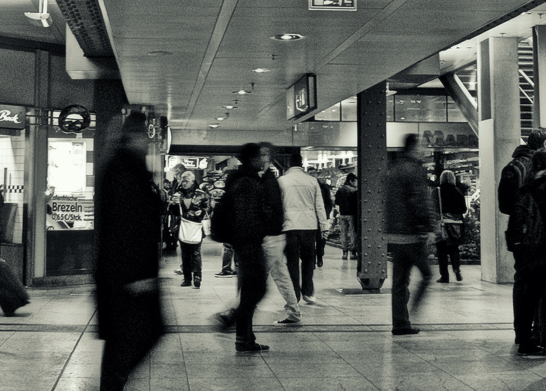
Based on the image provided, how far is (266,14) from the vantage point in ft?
28.6

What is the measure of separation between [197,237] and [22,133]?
3.45 meters

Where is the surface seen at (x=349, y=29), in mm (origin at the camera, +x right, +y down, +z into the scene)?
(813, -1767, 9356)

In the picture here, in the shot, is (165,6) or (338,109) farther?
(338,109)

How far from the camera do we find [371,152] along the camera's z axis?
13313mm

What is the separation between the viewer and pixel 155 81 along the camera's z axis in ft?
45.2

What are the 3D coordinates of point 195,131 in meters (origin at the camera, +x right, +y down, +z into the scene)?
(-2.25, -1.86, 26.06)

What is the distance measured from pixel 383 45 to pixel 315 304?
3454 millimetres

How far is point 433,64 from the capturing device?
43.4ft

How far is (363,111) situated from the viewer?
44.6ft

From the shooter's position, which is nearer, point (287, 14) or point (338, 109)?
point (287, 14)

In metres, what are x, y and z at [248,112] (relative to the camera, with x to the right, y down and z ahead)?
(-0.54, -1.85, 19.84)

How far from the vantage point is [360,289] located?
43.3ft

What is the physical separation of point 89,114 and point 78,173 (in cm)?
106

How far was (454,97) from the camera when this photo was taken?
68.2 feet

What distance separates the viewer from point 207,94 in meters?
16.1

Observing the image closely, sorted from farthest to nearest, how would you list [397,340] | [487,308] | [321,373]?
[487,308] → [397,340] → [321,373]

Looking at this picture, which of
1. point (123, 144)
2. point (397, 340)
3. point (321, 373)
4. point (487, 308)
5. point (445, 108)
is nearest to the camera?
point (123, 144)

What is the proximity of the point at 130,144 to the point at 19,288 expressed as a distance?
576 cm

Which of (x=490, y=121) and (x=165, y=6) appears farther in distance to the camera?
(x=490, y=121)

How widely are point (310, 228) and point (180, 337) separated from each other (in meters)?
2.33

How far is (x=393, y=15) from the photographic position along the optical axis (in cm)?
856

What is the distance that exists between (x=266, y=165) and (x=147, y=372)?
7.97 feet
